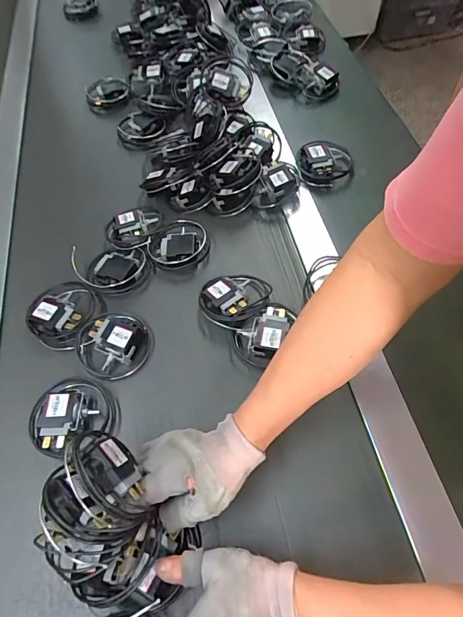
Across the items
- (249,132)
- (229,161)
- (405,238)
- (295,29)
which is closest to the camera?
(405,238)

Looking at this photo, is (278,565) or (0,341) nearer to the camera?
(278,565)

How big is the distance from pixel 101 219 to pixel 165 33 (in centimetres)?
49.6

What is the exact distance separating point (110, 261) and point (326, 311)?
0.994 ft

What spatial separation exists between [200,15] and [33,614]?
1.055m

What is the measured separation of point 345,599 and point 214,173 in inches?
19.17

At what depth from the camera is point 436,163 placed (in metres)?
0.259

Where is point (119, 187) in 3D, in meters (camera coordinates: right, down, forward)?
(-0.286, -0.310, 1.009)

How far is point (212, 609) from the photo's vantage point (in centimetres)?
29.5

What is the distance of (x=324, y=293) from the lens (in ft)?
1.125

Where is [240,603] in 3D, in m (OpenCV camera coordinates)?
(0.007, 0.220, 0.294)

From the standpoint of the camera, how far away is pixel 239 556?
0.320 metres

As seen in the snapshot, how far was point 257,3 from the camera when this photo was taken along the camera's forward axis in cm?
89.0

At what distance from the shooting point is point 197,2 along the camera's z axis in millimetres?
855

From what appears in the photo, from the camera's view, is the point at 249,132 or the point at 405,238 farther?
the point at 249,132

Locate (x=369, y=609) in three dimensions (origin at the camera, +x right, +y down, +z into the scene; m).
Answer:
(0.093, 0.203, 0.266)

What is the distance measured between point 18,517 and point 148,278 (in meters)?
0.289

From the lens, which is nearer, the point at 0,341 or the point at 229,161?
the point at 0,341

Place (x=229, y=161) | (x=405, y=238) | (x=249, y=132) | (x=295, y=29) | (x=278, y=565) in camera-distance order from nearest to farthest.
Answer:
(x=405, y=238) < (x=278, y=565) < (x=229, y=161) < (x=249, y=132) < (x=295, y=29)

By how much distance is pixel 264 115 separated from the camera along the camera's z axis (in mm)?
733

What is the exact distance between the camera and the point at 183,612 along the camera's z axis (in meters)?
0.306

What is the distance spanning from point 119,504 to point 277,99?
72.2 cm

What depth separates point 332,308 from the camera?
330 millimetres
